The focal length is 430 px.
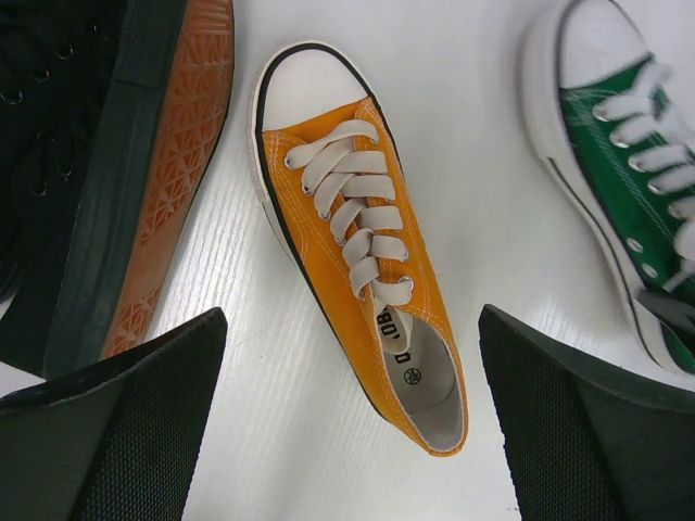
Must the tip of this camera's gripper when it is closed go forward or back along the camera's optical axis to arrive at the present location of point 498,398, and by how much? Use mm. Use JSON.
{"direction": "back", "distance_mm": 22}

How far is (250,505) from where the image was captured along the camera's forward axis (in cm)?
29.8

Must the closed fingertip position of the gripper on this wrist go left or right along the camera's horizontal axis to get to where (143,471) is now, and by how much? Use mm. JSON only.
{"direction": "left", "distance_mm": 44}

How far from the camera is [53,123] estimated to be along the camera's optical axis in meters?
0.211

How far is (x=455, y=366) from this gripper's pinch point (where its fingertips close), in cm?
11.4

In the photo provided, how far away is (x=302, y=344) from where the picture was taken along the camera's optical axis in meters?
0.290

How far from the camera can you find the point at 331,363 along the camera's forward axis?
29.4 centimetres

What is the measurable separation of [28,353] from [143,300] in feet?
0.204

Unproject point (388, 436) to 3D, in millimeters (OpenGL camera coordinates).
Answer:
(25, -126, -307)

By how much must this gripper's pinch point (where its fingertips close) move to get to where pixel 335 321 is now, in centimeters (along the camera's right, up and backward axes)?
(-0.9, -1.7, -10.5)

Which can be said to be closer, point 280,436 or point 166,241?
point 166,241

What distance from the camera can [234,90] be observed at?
0.265 meters

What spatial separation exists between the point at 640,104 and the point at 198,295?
29.1cm

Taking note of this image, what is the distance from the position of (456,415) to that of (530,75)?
216mm

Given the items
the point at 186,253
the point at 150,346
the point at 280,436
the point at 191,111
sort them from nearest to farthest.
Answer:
the point at 150,346 < the point at 191,111 < the point at 186,253 < the point at 280,436

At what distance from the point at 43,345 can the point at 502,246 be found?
0.933ft

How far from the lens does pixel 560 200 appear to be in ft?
1.003

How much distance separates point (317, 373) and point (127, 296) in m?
0.134

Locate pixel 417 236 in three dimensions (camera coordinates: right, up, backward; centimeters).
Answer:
(3.7, 1.5, -24.5)

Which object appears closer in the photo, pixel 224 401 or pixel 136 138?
pixel 136 138

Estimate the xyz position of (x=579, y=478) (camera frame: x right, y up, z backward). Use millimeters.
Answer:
(44, -42, -81)

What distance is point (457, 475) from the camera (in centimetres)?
31.9

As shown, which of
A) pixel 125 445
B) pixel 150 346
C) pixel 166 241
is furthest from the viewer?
pixel 166 241

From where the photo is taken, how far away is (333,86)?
0.232 meters

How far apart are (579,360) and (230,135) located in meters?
0.239

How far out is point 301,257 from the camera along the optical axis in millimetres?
253

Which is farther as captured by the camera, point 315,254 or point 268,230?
point 268,230
